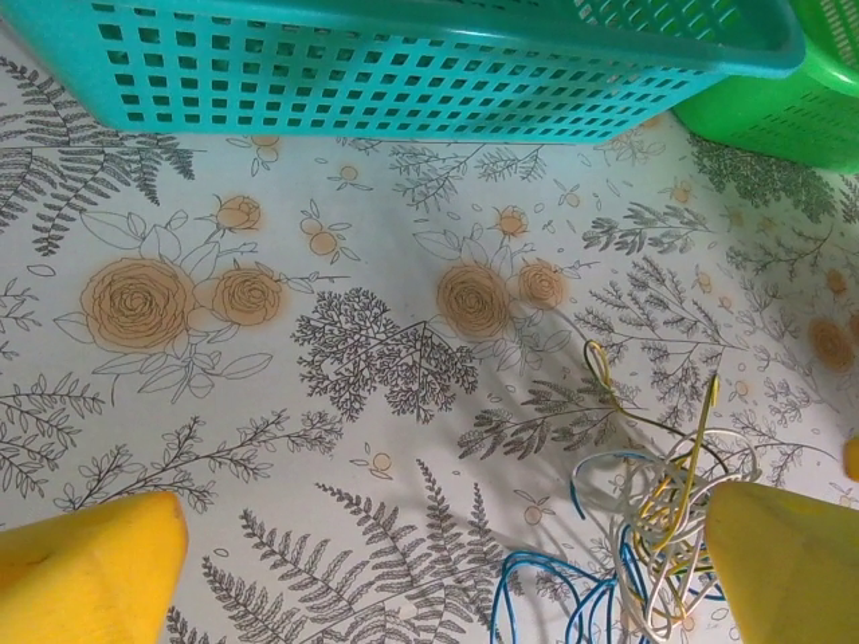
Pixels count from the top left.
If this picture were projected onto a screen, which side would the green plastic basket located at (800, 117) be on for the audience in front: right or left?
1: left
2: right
2

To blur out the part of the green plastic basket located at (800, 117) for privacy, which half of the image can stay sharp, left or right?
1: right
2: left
2

